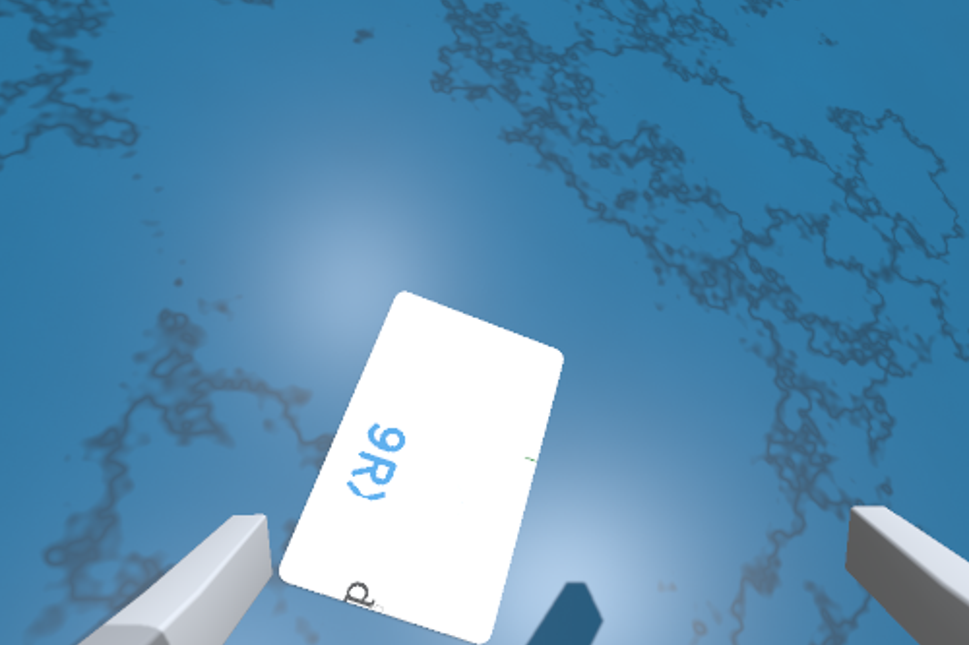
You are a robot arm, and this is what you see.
Operator: Would pixel x=355, y=99 remain out ahead of the end effector after it moves 10 in forward? True or false?
Robot: False.
Operator: Which is closest to the gripper fingers — pixel x=745, y=494 or the card?
Robot: Pretty sure it's the card.
Operator: What lateral correction lines the TCP up with pixel x=355, y=99 (inches)?
Robot: Roughly 2.4 in left for pixel x=355, y=99.
Operator: So is pixel x=559, y=24 left of the fingers, or right of them?
Robot: Going by the photo, right.
